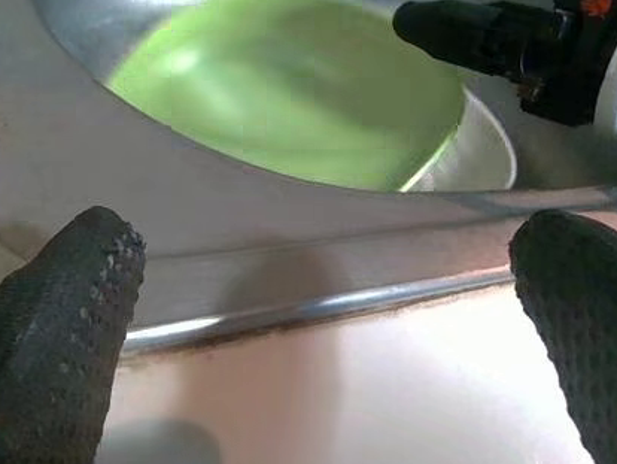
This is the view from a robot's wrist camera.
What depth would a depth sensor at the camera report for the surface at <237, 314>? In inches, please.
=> 5.8 inches.
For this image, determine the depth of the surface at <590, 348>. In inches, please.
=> 3.4 inches.
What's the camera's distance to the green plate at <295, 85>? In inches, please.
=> 14.8 inches.
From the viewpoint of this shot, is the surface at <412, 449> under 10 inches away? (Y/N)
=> Y.
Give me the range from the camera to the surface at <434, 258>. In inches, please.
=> 7.1 inches.
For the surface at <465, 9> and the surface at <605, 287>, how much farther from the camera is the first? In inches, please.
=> 8.1 inches.
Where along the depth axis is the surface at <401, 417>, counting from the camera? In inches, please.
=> 6.0 inches.
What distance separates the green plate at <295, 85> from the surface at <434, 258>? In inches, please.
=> 8.8 inches.
